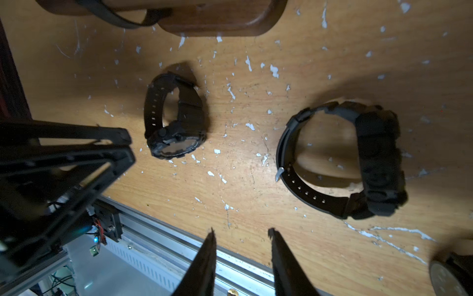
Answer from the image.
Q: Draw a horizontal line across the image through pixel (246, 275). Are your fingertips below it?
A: No.
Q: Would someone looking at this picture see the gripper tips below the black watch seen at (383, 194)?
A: Yes.
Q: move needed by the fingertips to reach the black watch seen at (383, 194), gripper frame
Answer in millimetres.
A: The TCP reaches the black watch seen at (383, 194) after a tool-frame translation of 70 mm to the right, 32 mm up and 1 mm forward.
